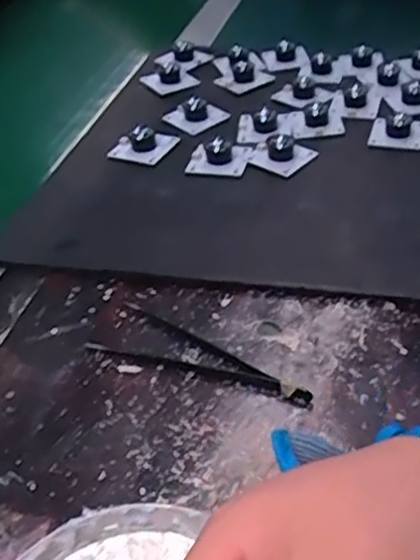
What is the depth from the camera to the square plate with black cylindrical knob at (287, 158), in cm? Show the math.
Edge pixels: (248, 162), (318, 153)
Actual size across the line of sight: about 5.5 cm
Size in the image = sqrt((318 - 248)^2 + (162 - 153)^2) = 71 px
Focal length: about 660 px
Distance from the camera = focal length * actual size / size in the image = 660 * 5.5 / 71 = 51.1 cm
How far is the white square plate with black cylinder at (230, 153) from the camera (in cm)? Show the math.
Edge pixels: (191, 154), (249, 158)
Actual size across the line of sight: about 4.5 cm
Size in the image = sqrt((249 - 191)^2 + (158 - 154)^2) = 58 px
Distance from the camera = focal length * actual size / size in the image = 660 * 4.5 / 58 = 51.2 cm
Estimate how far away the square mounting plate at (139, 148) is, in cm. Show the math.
Edge pixels: (107, 157), (180, 138)
Actual size across the line of sight: about 6.1 cm
Size in the image = sqrt((180 - 107)^2 + (157 - 138)^2) = 75 px
Distance from the camera = focal length * actual size / size in the image = 660 * 6.1 / 75 = 53.7 cm
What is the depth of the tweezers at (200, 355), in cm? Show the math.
Edge pixels: (91, 333), (312, 393)
Actual size across the line of sight: about 12.7 cm
Size in the image = sqrt((312 - 91)^2 + (393 - 333)^2) = 229 px
Distance from the camera = focal length * actual size / size in the image = 660 * 12.7 / 229 = 36.6 cm
